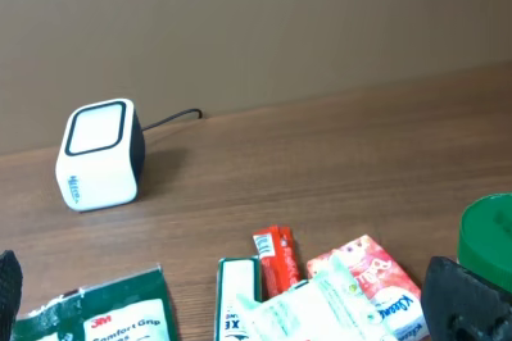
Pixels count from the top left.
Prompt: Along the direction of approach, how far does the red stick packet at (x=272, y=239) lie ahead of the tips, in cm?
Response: 21.1 cm

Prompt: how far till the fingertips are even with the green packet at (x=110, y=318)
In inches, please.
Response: 5.9 in

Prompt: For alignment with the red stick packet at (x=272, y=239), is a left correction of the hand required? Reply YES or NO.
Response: NO

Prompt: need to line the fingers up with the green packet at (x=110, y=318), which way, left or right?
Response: Left

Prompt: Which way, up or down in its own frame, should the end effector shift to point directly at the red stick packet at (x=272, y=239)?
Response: Down

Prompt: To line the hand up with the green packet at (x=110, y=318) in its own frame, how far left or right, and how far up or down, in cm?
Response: Left: 8.5 cm and down: 19.3 cm

